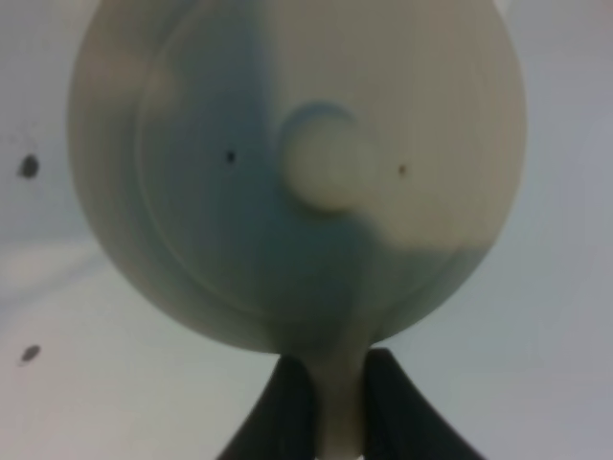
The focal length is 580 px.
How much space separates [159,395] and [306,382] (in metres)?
0.188

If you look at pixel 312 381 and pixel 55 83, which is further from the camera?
pixel 55 83

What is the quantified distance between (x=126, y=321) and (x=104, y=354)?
1.6 centimetres

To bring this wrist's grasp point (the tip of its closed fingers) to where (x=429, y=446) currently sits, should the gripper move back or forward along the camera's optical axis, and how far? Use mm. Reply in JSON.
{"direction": "back", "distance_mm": 39}

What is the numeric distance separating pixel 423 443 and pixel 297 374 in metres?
0.029

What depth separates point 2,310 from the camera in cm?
19.4

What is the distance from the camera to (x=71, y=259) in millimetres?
199

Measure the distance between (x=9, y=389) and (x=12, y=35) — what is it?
123mm

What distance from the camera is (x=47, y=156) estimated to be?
179 mm

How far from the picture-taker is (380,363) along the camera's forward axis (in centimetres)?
11.0

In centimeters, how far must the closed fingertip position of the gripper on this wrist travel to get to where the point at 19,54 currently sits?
12.1

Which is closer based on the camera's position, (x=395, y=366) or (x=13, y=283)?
(x=395, y=366)

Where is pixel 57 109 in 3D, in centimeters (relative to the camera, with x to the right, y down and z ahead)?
(-7.4, -3.6, 17.3)

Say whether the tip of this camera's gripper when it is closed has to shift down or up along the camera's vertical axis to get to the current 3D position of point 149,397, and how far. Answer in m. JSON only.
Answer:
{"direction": "down", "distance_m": 0.046}

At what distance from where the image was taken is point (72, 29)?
0.165m

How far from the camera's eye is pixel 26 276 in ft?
0.637

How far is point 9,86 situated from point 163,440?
0.631 ft

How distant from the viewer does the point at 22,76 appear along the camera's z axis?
16.6 centimetres

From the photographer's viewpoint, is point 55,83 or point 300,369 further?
point 55,83

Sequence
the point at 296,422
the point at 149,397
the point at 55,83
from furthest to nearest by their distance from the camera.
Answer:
1. the point at 149,397
2. the point at 55,83
3. the point at 296,422

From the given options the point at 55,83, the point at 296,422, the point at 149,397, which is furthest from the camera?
the point at 149,397

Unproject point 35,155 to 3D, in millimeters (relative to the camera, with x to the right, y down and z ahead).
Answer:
(-82, -23, 177)

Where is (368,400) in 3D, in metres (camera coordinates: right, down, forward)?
(0.010, 0.030, 0.103)

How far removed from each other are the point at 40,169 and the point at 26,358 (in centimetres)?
7.3

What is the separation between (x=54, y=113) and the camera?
17.4cm

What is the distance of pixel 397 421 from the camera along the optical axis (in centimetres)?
8.8

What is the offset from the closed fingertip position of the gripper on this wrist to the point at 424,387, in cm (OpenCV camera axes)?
(5.9, 5.3, 19.0)
